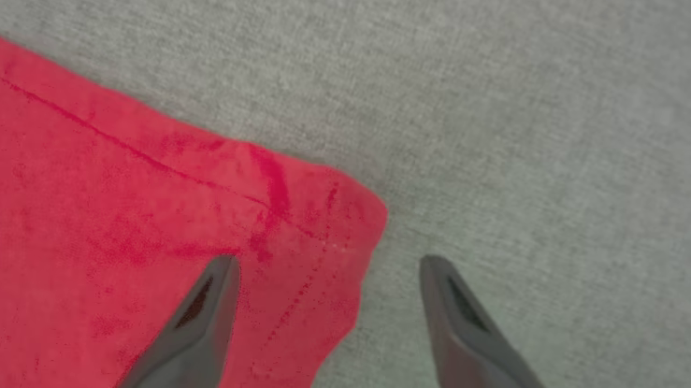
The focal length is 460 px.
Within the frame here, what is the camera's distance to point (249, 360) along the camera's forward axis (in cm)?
12.5

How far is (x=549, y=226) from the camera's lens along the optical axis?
13.7 cm

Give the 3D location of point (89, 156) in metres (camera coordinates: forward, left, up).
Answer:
(0.122, 0.070, 0.010)

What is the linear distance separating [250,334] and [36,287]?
2.37 inches

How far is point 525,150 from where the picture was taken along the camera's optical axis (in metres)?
0.138

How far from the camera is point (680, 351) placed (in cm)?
14.2

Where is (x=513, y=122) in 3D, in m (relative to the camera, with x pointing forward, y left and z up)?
(0.138, -0.049, 0.021)

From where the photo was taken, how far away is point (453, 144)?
0.135 meters

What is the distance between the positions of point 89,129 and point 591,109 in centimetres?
14.4

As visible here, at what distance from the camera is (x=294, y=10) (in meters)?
0.132

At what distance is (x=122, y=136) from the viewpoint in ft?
0.402

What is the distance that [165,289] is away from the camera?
122 millimetres

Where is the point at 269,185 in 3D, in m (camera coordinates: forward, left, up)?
(0.125, 0.021, 0.002)

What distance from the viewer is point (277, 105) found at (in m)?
0.129

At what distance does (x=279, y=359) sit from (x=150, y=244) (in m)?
0.048

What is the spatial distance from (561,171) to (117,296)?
0.133 meters

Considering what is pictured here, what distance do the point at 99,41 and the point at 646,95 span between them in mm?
160

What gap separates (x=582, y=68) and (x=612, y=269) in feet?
0.201
